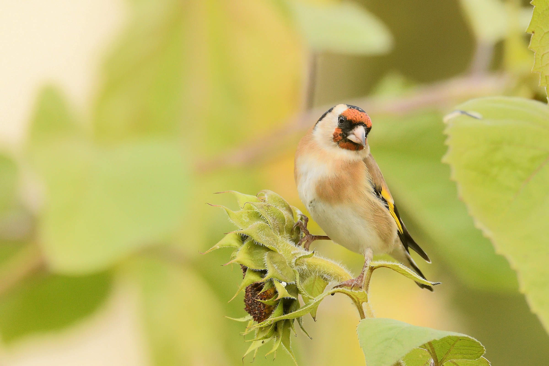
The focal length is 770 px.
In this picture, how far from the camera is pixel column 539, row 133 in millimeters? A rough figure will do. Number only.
372
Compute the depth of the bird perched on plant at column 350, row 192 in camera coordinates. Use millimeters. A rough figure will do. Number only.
449
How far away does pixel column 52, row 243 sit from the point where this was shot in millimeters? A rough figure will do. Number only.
585
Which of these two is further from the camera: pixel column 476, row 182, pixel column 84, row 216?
pixel column 84, row 216
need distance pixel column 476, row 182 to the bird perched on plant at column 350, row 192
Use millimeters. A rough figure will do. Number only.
96
